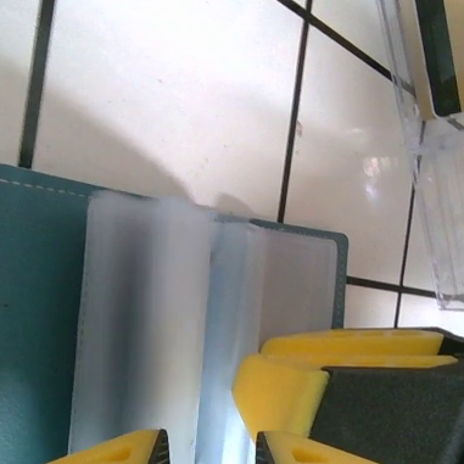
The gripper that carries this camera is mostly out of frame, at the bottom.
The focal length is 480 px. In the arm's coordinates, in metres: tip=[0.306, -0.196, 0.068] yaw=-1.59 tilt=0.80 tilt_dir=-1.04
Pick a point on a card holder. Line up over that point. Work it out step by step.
Card holder: at (20, 323)
Going straight down, the gripper lands at: (98, 394)
Gap right in the picture ≈ -0.018 m
Gap up in the picture ≈ 0.021 m
Picture right, in the arm's axes = (cos(yaw), sin(yaw)) = (cos(-1.59), sin(-1.59)) = (-0.019, -1.000)
Picture up, in the arm's axes = (-sin(yaw), cos(yaw)) = (1.000, -0.019)
Move = gap right · picture right + gap up · picture up = -0.018 · (-0.019, -1.000) + 0.021 · (1.000, -0.019) = (0.021, 0.018) m
Target = tip + move = (0.306, -0.196) + (0.021, 0.018) = (0.327, -0.178) m
Distance to move = √(0.021² + 0.018²) = 0.028 m
Lined up to begin with (within 0.02 m)? 0.028 ≥ 0.02, so no
